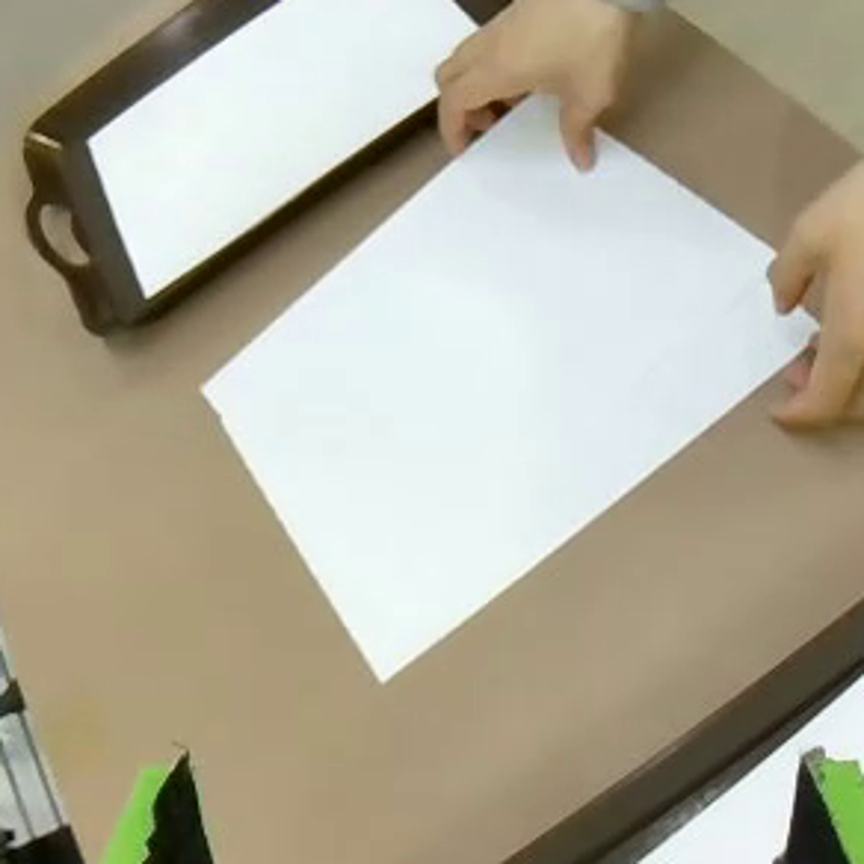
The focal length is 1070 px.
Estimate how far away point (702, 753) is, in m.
0.453
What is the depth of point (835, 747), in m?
0.450
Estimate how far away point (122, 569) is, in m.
0.622
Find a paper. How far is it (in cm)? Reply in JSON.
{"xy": [542, 326], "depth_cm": 59.6}
